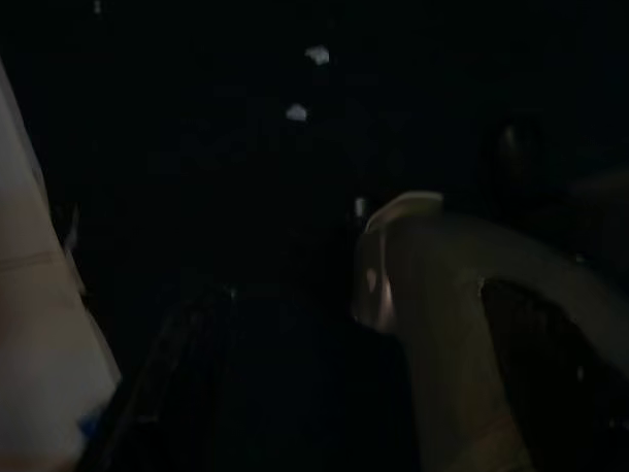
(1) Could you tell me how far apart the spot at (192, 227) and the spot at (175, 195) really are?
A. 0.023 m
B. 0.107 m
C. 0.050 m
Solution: C
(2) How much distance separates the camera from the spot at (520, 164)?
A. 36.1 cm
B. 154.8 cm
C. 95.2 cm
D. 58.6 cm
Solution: D
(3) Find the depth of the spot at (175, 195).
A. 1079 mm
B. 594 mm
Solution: B
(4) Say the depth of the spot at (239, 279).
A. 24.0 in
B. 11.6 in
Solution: A
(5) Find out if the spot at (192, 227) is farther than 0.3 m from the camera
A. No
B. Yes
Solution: B
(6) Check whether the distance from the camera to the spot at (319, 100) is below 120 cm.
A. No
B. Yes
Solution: B
